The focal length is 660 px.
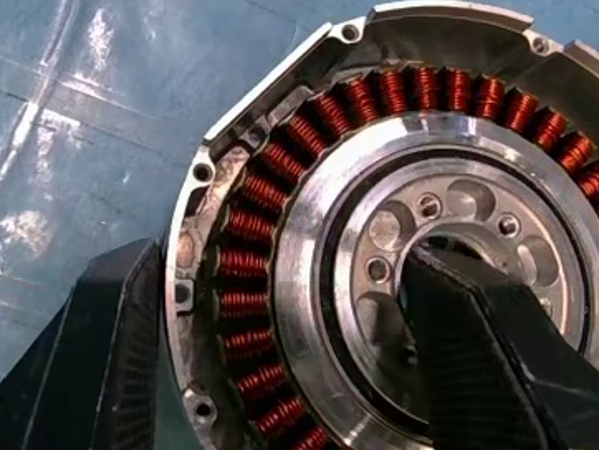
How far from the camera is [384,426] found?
4.06 inches

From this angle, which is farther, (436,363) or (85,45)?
(85,45)

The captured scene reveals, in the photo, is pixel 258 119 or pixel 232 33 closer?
pixel 258 119

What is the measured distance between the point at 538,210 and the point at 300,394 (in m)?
0.05

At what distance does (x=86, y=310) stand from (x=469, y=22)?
82 mm

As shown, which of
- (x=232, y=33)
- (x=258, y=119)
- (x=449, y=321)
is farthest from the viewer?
(x=232, y=33)

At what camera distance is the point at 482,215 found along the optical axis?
0.372ft

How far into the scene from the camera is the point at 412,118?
113mm

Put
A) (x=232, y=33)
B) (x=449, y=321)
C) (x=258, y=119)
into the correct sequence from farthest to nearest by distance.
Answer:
(x=232, y=33), (x=258, y=119), (x=449, y=321)

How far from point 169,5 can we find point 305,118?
42 mm

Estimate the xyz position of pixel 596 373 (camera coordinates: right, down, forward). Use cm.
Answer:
(3.1, 1.6, 7.3)

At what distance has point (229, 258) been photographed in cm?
10.4

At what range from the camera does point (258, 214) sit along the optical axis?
0.11 meters

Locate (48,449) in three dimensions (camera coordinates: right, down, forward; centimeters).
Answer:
(-2.4, 2.1, 5.9)

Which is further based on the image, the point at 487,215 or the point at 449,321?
the point at 487,215

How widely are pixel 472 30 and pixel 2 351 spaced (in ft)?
0.33

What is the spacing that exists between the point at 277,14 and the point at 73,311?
0.282 feet

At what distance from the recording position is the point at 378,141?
0.361ft

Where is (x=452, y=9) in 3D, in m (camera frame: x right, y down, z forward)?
(0.026, -0.037, 0.115)

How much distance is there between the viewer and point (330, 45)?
0.11 m

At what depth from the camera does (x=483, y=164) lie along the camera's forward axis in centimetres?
11.4

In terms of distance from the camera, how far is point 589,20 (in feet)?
0.57

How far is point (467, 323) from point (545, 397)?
0.64 inches
